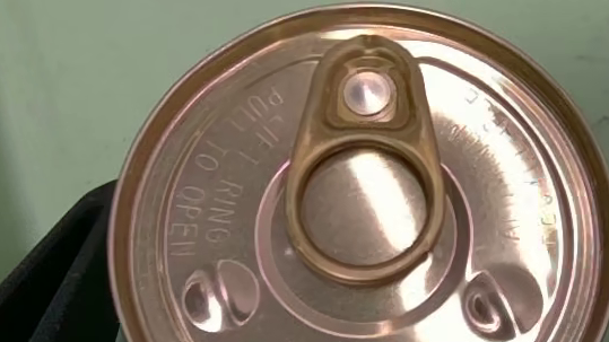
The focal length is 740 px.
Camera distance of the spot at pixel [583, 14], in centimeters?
14
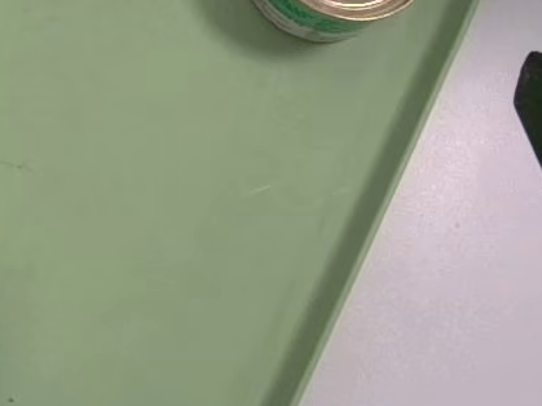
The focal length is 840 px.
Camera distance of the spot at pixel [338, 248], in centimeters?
32
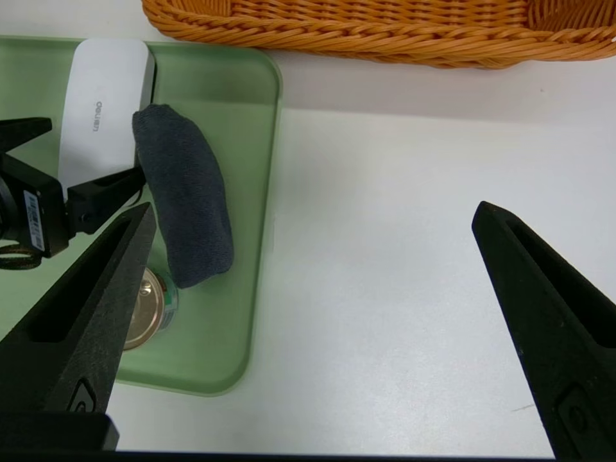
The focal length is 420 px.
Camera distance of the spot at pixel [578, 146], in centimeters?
32
